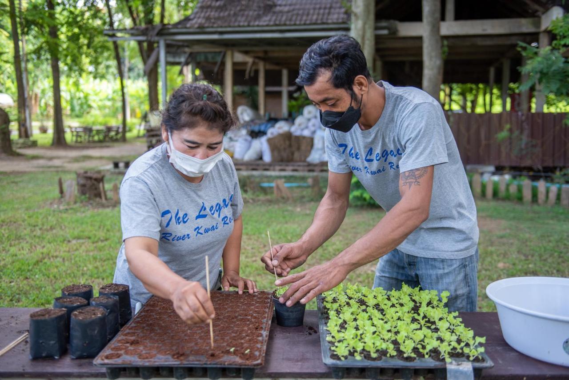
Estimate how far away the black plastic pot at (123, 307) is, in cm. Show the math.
Opposite edges: (102, 285), (128, 322)
Physical size ≈ 19.3 cm
Size in the image = √((128 − 102)² + (322 − 285)²) = 45 px
Focal length ≈ 510 px
Depth = focal length × physical size / size in the image = 510 × 19.3 / 45 = 218.7 cm
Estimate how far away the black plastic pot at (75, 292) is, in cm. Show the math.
Opposite edges: (61, 289), (93, 296)
Physical size ≈ 14.3 cm
Size in the image = √((93 − 61)² + (296 − 289)²) = 33 px
Depth = focal length × physical size / size in the image = 510 × 14.3 / 33 = 221.0 cm
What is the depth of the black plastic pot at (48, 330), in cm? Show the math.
Opposite edges: (47, 308), (47, 358)
Physical size ≈ 18.5 cm
Size in the image = 358 − 308 = 50 px
Depth = focal length × physical size / size in the image = 510 × 18.5 / 50 = 188.7 cm
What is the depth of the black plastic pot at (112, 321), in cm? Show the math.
Opposite edges: (93, 297), (112, 338)
Physical size ≈ 18.0 cm
Size in the image = √((112 − 93)² + (338 − 297)²) = 45 px
Depth = focal length × physical size / size in the image = 510 × 18.0 / 45 = 204.0 cm
